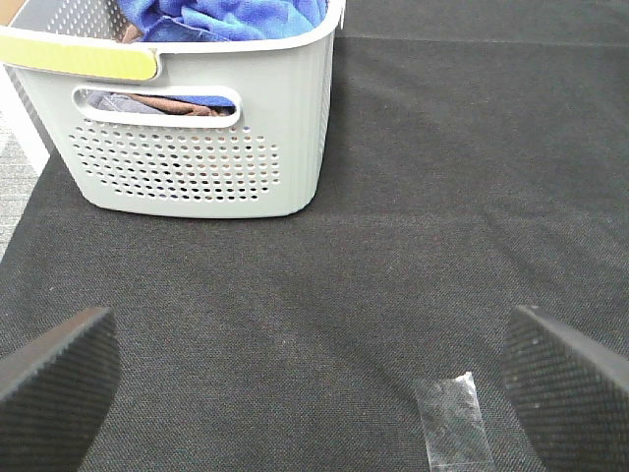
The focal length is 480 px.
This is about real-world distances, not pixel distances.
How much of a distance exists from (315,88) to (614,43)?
555mm

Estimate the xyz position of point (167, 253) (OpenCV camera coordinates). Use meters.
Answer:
(-0.132, 0.035, 0.441)

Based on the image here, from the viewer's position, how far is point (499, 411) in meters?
0.353

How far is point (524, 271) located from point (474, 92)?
269 mm

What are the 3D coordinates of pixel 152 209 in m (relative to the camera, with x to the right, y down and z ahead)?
(-0.149, -0.004, 0.454)

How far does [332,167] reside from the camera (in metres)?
0.518

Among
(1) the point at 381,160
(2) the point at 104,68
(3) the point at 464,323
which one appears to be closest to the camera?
(2) the point at 104,68

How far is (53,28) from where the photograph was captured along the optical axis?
17.40 inches

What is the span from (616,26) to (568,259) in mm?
481

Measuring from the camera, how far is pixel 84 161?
0.412 meters

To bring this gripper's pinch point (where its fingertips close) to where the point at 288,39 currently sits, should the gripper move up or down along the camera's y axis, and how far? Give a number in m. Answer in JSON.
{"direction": "up", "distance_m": 0.148}

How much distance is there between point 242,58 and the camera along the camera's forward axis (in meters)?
0.321

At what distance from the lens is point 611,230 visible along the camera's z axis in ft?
1.529

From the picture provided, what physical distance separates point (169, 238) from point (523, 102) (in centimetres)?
44.6

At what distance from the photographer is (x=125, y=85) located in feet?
1.104

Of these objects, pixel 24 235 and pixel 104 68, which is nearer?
pixel 104 68

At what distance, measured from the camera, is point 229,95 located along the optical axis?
1.122 ft

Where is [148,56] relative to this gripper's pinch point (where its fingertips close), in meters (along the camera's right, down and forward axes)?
(-0.105, -0.133, 0.192)

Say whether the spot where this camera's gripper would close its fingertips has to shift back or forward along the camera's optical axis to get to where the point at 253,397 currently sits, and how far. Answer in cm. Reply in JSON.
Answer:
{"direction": "forward", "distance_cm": 23.5}

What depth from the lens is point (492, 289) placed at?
0.421m

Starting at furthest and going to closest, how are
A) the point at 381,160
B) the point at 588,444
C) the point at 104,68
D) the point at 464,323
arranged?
the point at 381,160, the point at 464,323, the point at 104,68, the point at 588,444

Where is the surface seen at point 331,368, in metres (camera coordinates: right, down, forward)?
(0.015, 0.117, 0.372)

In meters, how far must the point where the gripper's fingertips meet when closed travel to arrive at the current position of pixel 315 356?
0.269

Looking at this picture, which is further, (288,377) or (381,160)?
(381,160)

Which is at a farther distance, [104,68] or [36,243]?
[36,243]

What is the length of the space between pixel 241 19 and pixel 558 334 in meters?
0.540

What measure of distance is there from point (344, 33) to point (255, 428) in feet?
1.804
